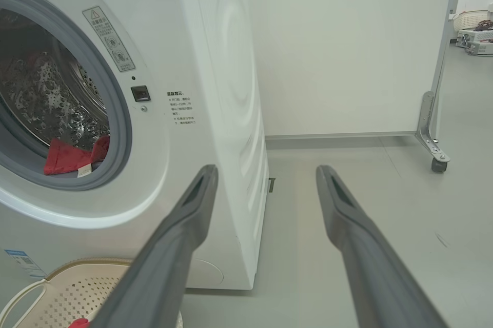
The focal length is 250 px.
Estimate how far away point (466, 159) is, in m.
0.86
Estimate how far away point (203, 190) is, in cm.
8.9
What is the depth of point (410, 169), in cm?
85.5
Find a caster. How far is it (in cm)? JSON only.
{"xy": [438, 166], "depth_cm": 81.2}
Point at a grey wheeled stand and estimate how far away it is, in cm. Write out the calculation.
Location: (431, 143)
Edges: (422, 101), (438, 172)
Size in the image = √((438 - 422)² + (172 - 101)²) = 73 px
Actual size ≈ 24.7 cm
Distance from the camera = focal length × actual size / size in the image = 250 × 24.7 / 73 = 84.6 cm
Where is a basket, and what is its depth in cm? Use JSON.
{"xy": [78, 287], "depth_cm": 50.5}
